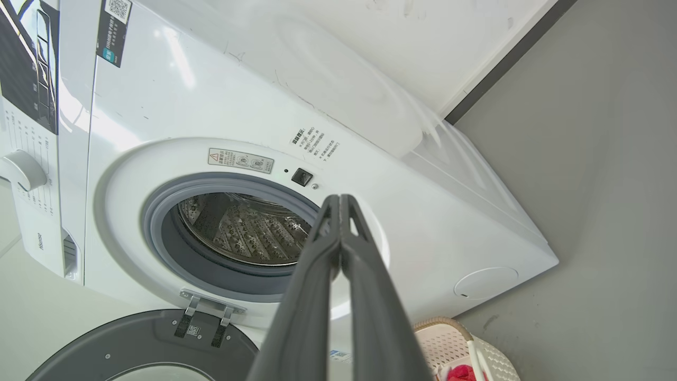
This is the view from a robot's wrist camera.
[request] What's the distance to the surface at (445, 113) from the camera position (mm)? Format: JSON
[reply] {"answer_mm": 898}
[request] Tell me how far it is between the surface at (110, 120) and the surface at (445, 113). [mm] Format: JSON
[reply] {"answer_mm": 899}
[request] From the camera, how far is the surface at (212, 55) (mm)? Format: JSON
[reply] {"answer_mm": 241}
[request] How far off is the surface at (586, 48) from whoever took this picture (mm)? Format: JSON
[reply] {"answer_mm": 593}
